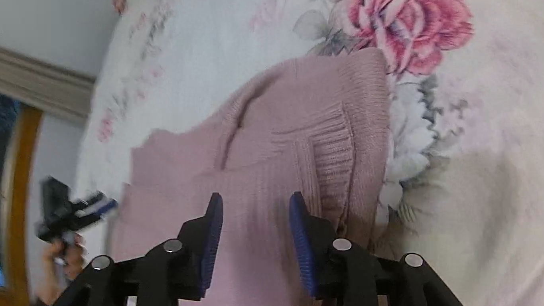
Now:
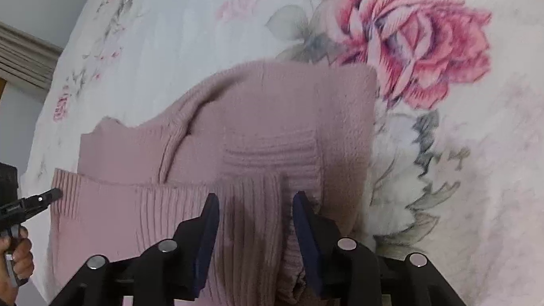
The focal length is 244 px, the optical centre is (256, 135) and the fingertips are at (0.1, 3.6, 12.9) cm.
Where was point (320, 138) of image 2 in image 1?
[346, 108]
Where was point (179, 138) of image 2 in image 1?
[231, 131]
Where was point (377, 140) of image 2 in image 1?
[392, 106]
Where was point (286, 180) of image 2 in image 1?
[324, 146]
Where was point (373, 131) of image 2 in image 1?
[388, 99]
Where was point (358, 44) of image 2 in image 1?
[367, 34]
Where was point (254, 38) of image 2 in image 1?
[284, 42]
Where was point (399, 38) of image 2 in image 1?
[399, 23]
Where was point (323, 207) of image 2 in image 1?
[355, 162]
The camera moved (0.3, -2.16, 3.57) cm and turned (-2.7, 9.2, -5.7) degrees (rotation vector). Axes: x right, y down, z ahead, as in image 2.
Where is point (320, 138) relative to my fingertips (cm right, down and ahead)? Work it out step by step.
In image 1: (346, 108)
Lens distortion: small
With the camera's turn undone = (346, 108) rotated by (2.7, -9.2, 5.7) degrees = (307, 105)
Disparity in y = 105 - 138 = -33 px
Pixels from centre = 105 - 135 = -30 px
Depth = (focal length × move down - pixels from centre × move ahead) / disparity = (244 × (-2.16) - (-30) × 3.57) / (-33) = (-527.04 - (-107.1)) / (-33) = -419.94 / (-33) = 12.7 cm
Right of the camera = (x - centre x) × depth / focal length = (320 - 256) × 12.7 / 244 = 3.3 cm
Down from the camera = (y - centre y) × depth / focal length = (138 - 135) × 12.7 / 244 = 0.2 cm
From the fingertips = (right, down, depth) - fingertips = (3.3, 0.2, 12.7) - (0.1, 3.6, 12.9) = (3.2, -3.4, -0.2) cm
Between the fingers? no
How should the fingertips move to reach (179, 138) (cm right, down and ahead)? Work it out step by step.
In image 1: (231, 131)
Lens distortion: small
With the camera's turn undone = (231, 131) rotated by (2.7, -9.2, 5.7) degrees = (191, 115)
Disparity in y = 115 - 138 = -23 px
Pixels from centre = 115 - 135 = -20 px
Depth = (focal length × move down - pixels from centre × move ahead) / disparity = (244 × (-2.16) - (-20) × 3.57) / (-23) = (-527.04 - (-71.4)) / (-23) = -455.64 / (-23) = 19.8 cm
Right of the camera ≈ -6.5 cm
Down from the camera ≈ 0.2 cm
From the fingertips = (right, down, depth) - fingertips = (-6.5, 0.2, 19.8) - (0.1, 3.6, 12.9) = (-6.6, -3.4, 6.9) cm
Between the fingers? no
